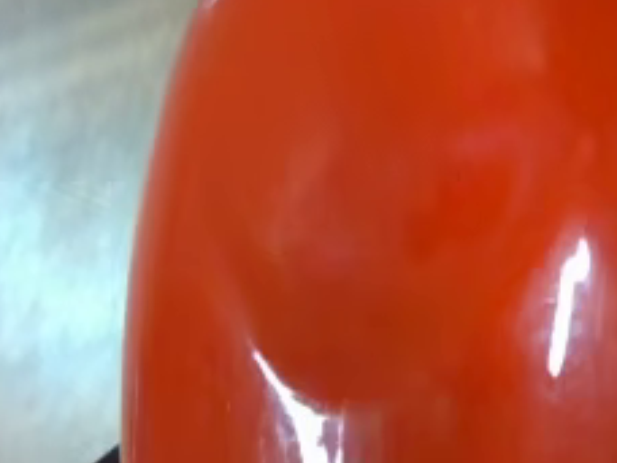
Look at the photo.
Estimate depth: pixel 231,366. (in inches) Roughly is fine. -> 3
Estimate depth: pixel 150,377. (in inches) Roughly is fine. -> 3
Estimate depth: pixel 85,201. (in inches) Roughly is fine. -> 11
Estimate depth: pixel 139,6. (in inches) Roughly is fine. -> 11
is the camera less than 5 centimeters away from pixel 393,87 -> No.
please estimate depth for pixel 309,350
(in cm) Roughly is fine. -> 7
